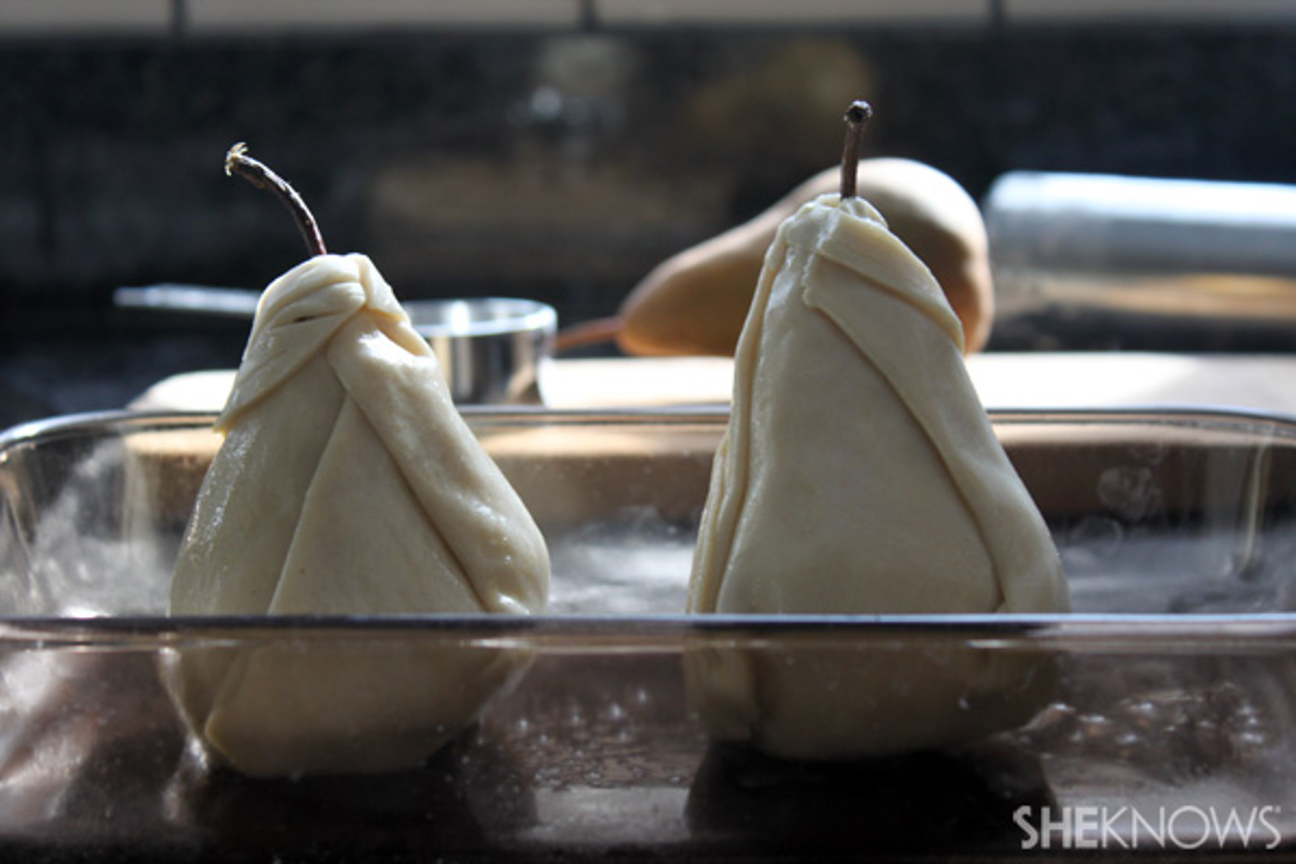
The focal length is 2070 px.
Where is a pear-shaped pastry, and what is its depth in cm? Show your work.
Location: (862, 506)
Opposite edges: (849, 117), (882, 752)
Size in pixels = √((882 - 849)² + (752 - 117)²) = 636 px
Physical size ≈ 11.7 cm
Depth = focal length × physical size / size in pixels = 2070 × 11.7 / 636 = 38.1 cm
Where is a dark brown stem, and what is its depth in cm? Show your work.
Location: (279, 191)
Opposite edges: (230, 147), (327, 251)
Size in pixels = √((327 - 230)² + (251 - 147)²) = 142 px
Physical size ≈ 2.8 cm
Depth = focal length × physical size / size in pixels = 2070 × 2.8 / 142 = 40.8 cm
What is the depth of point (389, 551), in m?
0.379
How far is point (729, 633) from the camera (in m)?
0.331
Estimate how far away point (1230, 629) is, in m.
0.335
